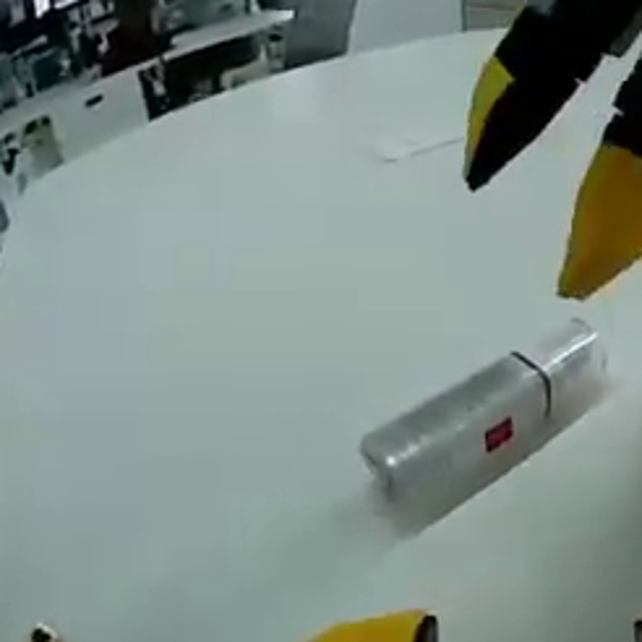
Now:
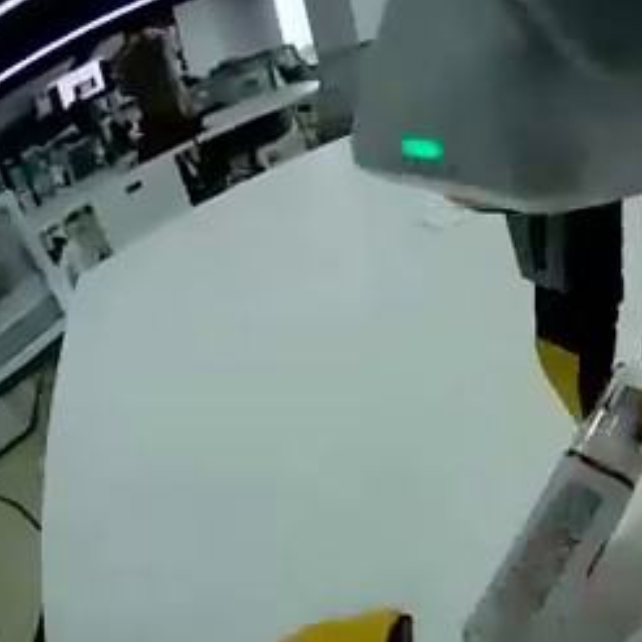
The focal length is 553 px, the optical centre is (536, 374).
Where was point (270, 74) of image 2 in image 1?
[246, 0]
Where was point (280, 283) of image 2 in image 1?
[223, 199]
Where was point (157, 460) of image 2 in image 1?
[78, 370]
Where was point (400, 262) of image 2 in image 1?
[347, 187]
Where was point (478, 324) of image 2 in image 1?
[418, 255]
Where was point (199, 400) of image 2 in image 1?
[126, 311]
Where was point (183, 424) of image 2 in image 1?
[108, 334]
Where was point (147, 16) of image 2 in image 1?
out of view
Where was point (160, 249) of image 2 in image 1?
[110, 160]
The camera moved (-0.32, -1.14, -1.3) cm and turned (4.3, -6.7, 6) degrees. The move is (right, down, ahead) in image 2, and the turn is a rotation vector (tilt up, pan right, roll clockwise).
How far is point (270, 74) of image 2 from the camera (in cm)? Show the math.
Match in image 1: (246, 0)
Lens distortion: too large to triangulate
Depth: about 308.9 cm
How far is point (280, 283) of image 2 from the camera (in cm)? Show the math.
Match in image 1: (223, 199)
Lens distortion: too large to triangulate
Depth: about 50.0 cm
